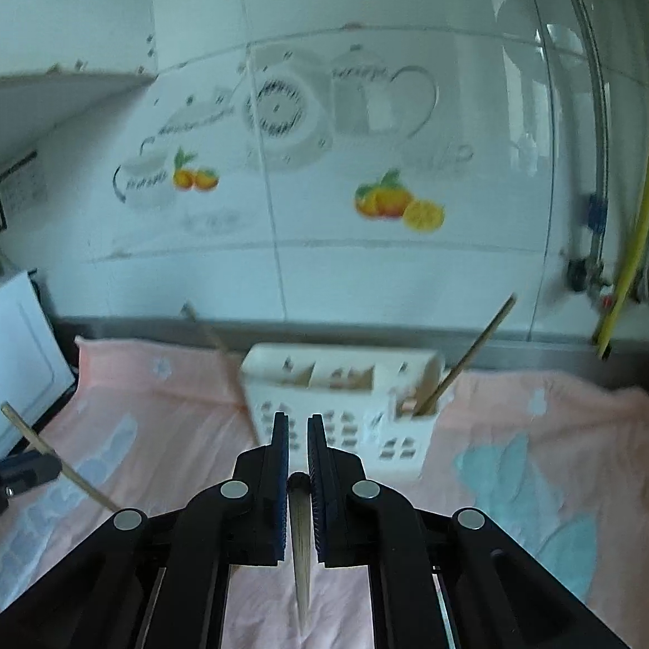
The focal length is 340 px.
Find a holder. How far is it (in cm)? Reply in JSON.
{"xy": [339, 400], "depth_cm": 30.0}
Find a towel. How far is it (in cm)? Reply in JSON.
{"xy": [545, 461], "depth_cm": 32.6}
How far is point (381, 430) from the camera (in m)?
0.312
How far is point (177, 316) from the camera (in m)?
0.515
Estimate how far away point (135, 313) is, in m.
0.537
